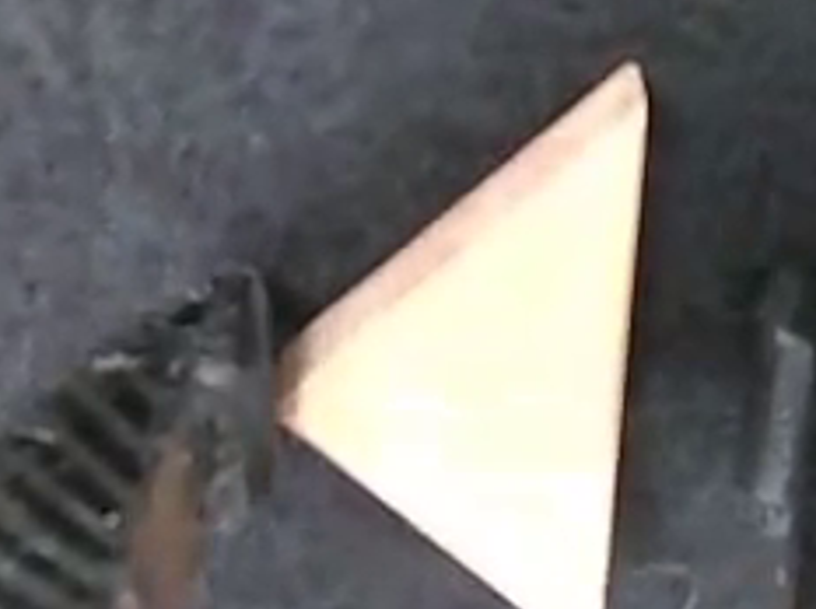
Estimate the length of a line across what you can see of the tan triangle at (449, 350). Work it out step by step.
Real span ≈ 2.3 cm
Endpoints: (303, 338), (624, 366)
Apparent span = sqrt((624 - 303)^2 + (366 - 338)^2) = 322 px
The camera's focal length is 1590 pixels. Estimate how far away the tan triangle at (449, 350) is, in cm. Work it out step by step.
Depth = focal length * real span / apparent span = 1590 * 2.3 / 322 = 11.4 cm
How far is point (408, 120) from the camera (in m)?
0.109
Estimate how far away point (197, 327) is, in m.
0.112
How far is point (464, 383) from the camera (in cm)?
11.4
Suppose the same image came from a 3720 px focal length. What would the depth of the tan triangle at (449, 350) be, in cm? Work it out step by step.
Depth = focal length * real span / apparent span = 3720 * 2.3 / 322 = 26.6 cm
